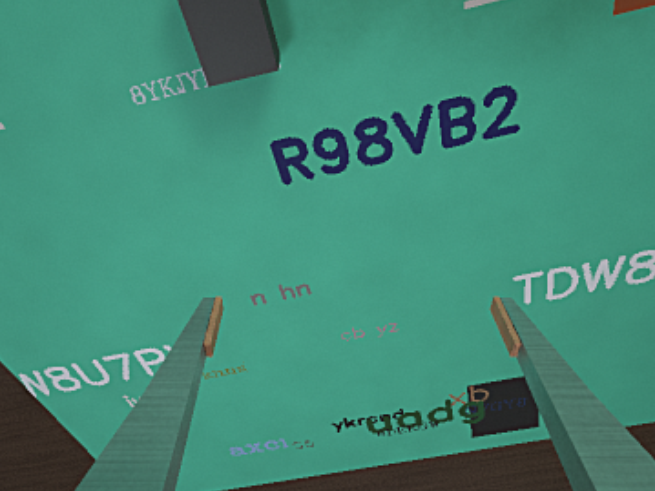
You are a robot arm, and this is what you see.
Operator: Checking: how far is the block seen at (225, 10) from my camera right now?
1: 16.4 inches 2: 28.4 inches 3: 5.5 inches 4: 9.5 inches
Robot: 3
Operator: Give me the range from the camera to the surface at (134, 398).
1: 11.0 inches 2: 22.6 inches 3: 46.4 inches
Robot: 1
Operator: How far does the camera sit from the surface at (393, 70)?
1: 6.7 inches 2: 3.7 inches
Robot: 1
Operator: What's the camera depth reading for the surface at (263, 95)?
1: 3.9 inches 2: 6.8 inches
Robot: 2
